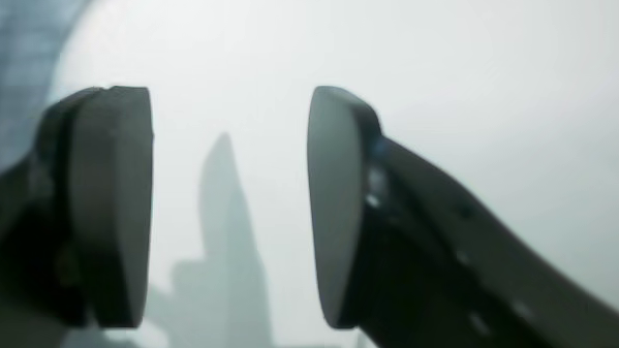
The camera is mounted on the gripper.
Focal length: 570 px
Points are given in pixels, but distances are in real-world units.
Can you estimate how far pixel <410, 298> is from pixel <165, 227>?
about 12.2 centimeters
What's the camera depth reading for pixel <609, 236>?
about 24.1 centimeters
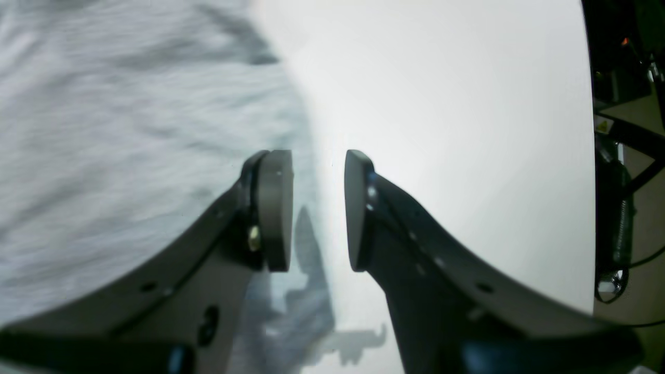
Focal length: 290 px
Can you estimate how far pixel <91, 57> is from pixel <175, 30>?
about 5.5 centimeters
What's the camera depth reading for pixel <91, 57>?
about 18.0 centimeters
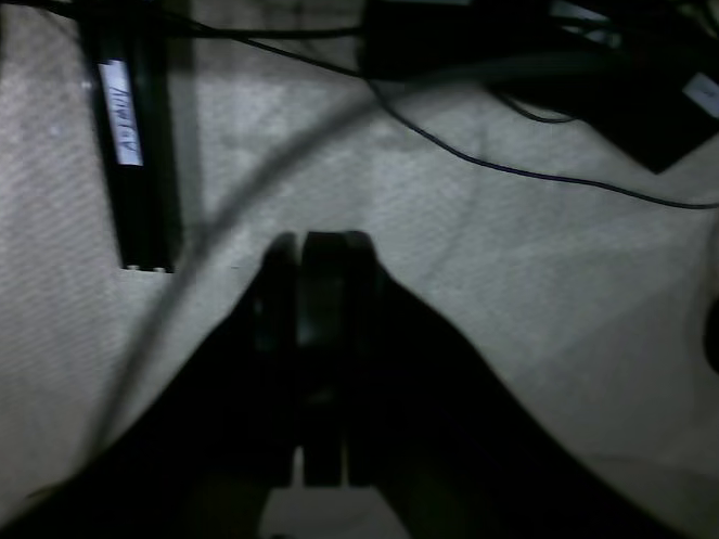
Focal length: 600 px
Can you estimate how far pixel <535, 302> is from pixel <440, 228>?
about 13.5 centimeters
What's the camera depth reading for pixel <503, 269>?
about 58.2 centimeters
